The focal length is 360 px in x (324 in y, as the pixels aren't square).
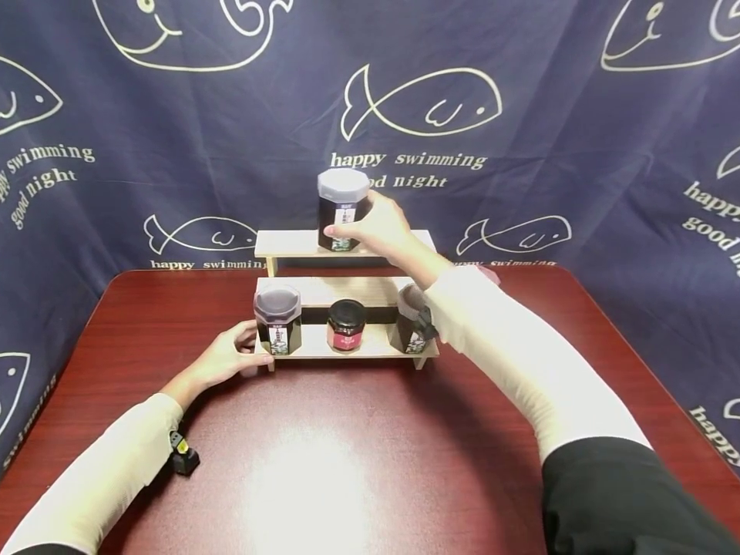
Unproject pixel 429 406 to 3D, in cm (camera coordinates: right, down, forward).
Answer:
(9.1, 22.6, 59.4)

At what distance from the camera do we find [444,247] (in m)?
0.799

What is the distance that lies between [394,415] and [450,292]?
28.0 centimetres

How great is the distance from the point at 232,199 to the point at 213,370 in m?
0.320

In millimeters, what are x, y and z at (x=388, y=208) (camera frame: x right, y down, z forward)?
(24, -101, 487)

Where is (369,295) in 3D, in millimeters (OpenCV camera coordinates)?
(-1, 33, 595)

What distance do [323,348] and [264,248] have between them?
203mm

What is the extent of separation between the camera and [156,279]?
0.719 m

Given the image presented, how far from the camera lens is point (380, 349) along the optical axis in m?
0.593

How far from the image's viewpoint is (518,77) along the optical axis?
53.3cm

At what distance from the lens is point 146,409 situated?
0.426 m

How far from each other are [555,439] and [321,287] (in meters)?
0.383

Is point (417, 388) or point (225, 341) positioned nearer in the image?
point (225, 341)

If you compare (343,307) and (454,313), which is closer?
(454,313)

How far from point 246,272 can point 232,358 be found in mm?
327

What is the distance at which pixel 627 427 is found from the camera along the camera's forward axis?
0.329 m

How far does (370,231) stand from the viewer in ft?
1.528

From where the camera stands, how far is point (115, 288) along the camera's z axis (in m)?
0.677

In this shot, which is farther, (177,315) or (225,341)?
(177,315)

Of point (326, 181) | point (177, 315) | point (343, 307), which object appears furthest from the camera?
point (177, 315)

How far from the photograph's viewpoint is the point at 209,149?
52.8 cm

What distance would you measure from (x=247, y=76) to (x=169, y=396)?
1.579 feet

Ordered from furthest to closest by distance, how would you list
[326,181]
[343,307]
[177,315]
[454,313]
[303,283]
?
[177,315]
[303,283]
[343,307]
[326,181]
[454,313]
